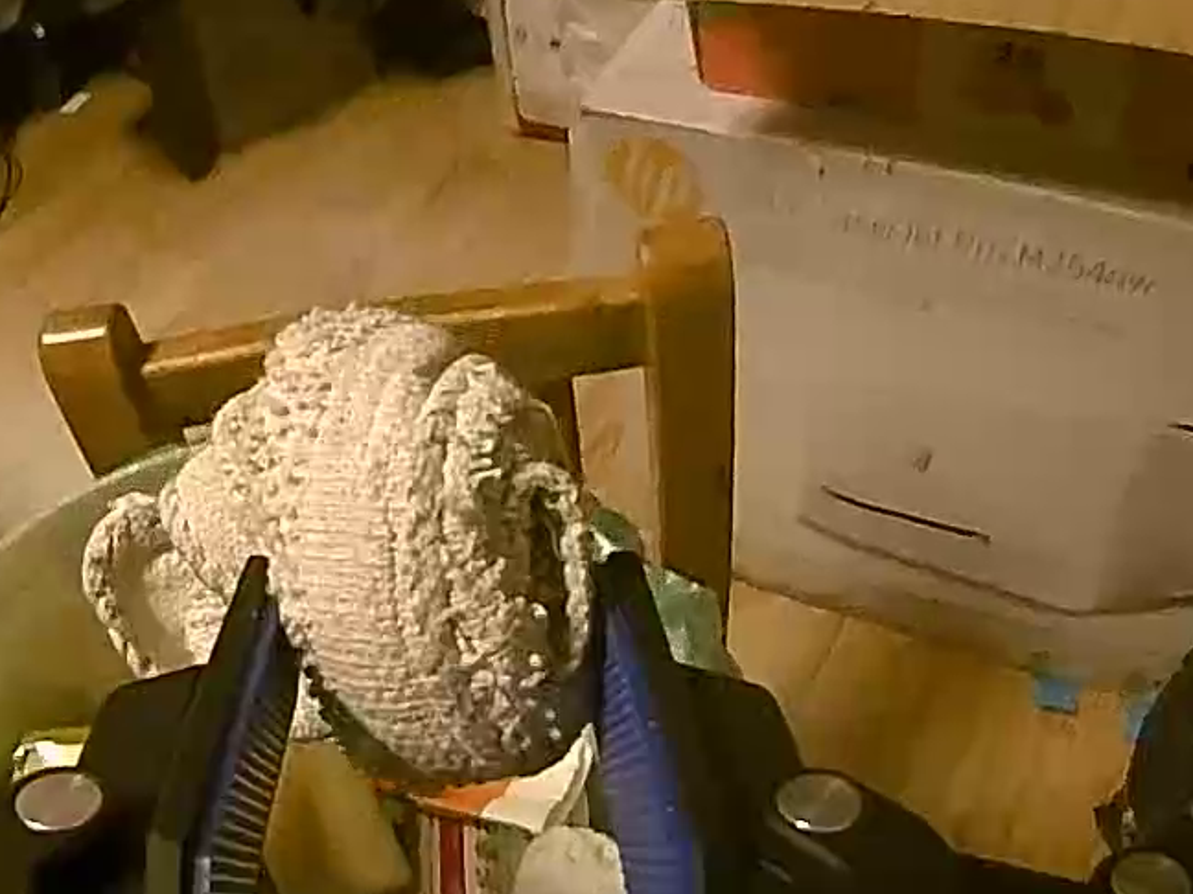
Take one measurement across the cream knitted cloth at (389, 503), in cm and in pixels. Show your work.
Physical span ~ 4.2 cm
Opposite edges: (315, 679), (458, 340)
Span in pixels = sqrt((458 - 315)**2 + (679 - 340)**2) = 368 px
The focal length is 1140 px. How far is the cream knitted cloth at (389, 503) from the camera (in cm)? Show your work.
Distance = focal length * physical span / span in pixels = 1140 * 4.2 / 368 = 13.0 cm
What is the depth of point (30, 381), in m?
1.27
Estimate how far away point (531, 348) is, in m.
0.41
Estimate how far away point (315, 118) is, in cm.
159.9
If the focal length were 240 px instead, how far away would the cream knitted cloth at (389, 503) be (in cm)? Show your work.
Distance = focal length * physical span / span in pixels = 240 * 4.2 / 368 = 2.7 cm
